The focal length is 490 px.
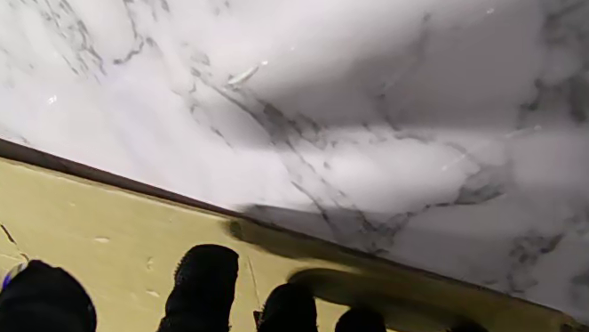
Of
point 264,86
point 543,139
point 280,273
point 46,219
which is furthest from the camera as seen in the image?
point 46,219

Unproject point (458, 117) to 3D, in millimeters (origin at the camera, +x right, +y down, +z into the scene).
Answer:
(33, -9, 102)

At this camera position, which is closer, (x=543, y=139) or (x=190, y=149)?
(x=543, y=139)

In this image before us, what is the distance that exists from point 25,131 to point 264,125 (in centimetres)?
12.3

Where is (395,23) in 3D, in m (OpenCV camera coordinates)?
(0.018, -0.026, 0.094)

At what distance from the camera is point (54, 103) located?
0.558 ft

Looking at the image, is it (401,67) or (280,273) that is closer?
(401,67)

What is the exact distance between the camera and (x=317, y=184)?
136 mm

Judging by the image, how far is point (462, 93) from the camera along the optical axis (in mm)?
98

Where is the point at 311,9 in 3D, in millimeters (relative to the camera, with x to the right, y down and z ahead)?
(3, -30, 100)

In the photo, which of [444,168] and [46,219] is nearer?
[444,168]

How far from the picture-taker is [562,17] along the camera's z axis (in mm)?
82

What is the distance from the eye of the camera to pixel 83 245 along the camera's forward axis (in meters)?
0.22

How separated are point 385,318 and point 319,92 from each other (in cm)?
7.2

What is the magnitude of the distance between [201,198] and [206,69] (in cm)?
5.8

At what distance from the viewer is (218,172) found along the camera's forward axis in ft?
0.50

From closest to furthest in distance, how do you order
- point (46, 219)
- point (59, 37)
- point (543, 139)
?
point (543, 139), point (59, 37), point (46, 219)

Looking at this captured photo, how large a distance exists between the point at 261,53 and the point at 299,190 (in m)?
0.04

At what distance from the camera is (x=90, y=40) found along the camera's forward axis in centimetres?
13.6

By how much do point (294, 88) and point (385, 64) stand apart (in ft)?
0.08

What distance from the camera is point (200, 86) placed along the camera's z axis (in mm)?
130

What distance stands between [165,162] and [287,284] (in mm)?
58

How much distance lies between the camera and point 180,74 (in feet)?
0.43
